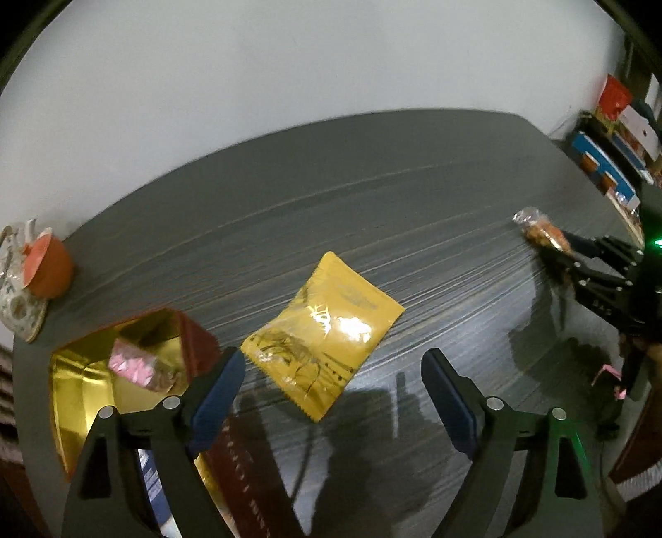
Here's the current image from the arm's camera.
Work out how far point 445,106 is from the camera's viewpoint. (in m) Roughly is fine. About 0.35m from the camera.
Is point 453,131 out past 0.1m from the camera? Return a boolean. true
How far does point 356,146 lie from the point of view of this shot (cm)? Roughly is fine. 28cm.
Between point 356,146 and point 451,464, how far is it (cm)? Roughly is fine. Somewhere around 33cm.
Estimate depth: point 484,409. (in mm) That's 66mm.
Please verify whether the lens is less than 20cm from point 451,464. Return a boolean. true
